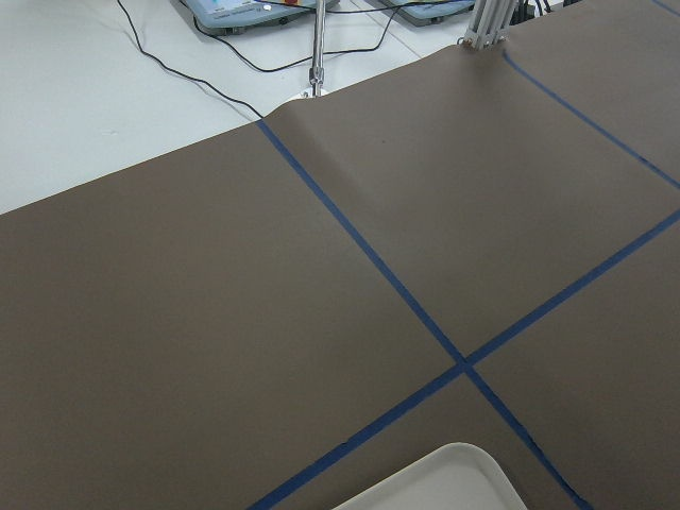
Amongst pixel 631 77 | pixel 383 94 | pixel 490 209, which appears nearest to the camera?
pixel 490 209

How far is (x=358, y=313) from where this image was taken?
0.488m

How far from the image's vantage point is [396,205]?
573 millimetres

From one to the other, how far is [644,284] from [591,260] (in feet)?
0.192

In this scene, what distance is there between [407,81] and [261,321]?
42.7 cm

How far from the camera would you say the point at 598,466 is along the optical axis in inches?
16.50

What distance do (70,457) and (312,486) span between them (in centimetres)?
19.6

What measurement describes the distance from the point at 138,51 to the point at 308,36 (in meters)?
0.311

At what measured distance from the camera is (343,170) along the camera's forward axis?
59.9 cm

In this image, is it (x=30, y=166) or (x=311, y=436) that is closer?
(x=311, y=436)

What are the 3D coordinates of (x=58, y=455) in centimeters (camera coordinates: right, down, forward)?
(-22.7, 15.9, 39.6)

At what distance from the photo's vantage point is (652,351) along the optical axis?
0.487 m

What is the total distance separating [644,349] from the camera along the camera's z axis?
1.598 feet

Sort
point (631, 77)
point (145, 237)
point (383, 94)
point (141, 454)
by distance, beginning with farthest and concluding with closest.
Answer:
point (631, 77) → point (383, 94) → point (145, 237) → point (141, 454)

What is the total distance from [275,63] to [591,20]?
1.813 feet

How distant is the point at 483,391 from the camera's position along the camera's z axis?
0.451m

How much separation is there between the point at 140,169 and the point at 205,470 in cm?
35.1

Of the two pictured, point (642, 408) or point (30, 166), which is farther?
point (30, 166)

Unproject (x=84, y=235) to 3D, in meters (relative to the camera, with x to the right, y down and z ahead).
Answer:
(-0.269, -0.024, 0.519)

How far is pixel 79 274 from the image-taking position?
1.615 ft

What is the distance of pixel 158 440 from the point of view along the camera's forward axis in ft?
1.339

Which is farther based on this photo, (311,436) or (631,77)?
(631,77)

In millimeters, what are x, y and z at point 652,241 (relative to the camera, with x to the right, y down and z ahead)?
(361, -19, 569)
